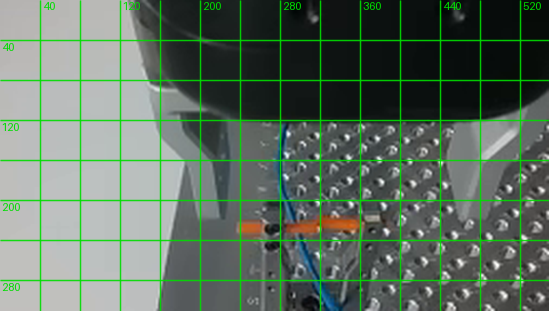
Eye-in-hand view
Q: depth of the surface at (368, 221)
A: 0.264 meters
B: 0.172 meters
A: B
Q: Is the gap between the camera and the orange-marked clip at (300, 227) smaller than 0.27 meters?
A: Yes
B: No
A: A
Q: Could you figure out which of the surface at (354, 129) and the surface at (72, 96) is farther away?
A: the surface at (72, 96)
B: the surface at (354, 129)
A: A
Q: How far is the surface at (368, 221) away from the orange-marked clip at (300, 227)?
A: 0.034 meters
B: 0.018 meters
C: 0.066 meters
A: B
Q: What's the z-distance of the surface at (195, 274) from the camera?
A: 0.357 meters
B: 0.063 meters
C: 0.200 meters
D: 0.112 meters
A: A
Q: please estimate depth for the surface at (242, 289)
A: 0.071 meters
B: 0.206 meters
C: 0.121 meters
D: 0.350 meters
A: D
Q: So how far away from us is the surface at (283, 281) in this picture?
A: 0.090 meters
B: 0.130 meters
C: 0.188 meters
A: C
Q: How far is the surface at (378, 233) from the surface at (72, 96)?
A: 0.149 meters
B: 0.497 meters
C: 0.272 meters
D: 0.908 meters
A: B
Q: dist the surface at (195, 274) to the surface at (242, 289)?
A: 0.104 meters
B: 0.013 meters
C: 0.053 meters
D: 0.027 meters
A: D
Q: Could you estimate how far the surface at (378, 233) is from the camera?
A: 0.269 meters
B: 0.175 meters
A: B
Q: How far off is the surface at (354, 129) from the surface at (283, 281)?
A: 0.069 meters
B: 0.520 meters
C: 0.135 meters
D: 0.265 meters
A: D
